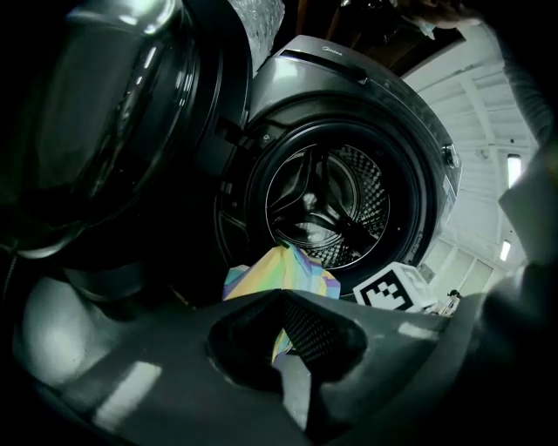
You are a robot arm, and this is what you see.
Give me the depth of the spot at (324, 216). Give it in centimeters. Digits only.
68.1

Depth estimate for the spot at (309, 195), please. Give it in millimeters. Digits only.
676

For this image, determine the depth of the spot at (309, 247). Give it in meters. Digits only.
0.713

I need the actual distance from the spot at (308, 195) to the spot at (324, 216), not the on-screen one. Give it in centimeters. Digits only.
14.2

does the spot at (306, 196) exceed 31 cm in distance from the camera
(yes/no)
yes

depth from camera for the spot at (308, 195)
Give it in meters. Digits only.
0.677

